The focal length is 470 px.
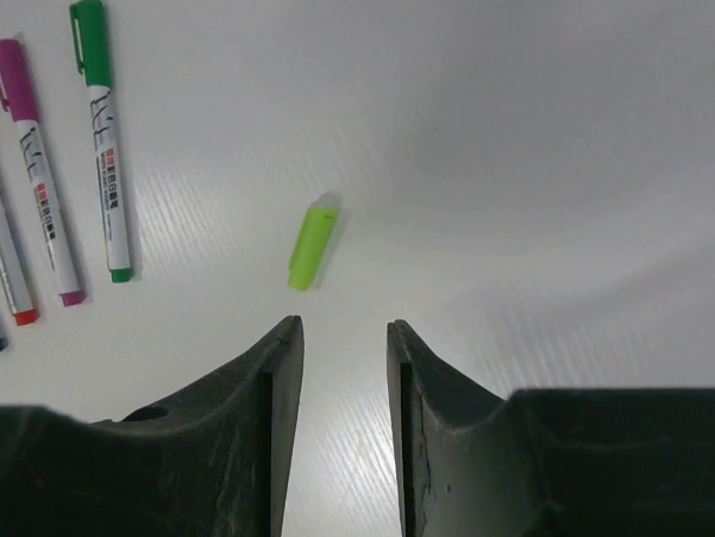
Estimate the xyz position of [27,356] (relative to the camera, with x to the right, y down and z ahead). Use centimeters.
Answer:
(-19.1, 5.1, 27.1)

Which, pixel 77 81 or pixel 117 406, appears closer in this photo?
pixel 77 81

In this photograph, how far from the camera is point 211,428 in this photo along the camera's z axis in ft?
0.223

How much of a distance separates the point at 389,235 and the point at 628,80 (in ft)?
0.395

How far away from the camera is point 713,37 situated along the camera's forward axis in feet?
0.609

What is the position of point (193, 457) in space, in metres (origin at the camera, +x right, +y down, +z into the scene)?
(-0.022, 0.025, 0.062)

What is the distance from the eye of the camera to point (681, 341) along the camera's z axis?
0.663 ft

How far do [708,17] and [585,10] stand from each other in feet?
0.154

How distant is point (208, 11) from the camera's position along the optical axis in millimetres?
224

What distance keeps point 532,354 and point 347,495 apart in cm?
12.0

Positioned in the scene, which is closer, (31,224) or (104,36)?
(104,36)

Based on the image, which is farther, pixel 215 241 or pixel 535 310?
pixel 215 241

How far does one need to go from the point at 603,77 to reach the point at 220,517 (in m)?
0.212

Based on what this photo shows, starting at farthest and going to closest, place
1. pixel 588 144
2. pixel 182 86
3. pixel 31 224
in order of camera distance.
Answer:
pixel 31 224
pixel 182 86
pixel 588 144

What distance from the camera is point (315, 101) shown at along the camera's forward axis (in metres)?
0.219

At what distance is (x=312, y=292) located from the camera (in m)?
0.232

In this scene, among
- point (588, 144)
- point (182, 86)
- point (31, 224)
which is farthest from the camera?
point (31, 224)

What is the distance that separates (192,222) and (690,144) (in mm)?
231

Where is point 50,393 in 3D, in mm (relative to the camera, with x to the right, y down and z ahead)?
(-179, 73, 271)

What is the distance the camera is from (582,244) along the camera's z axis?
0.673ft

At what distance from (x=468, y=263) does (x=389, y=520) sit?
0.139 meters

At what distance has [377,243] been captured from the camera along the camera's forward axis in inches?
8.76

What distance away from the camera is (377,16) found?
8.24 inches
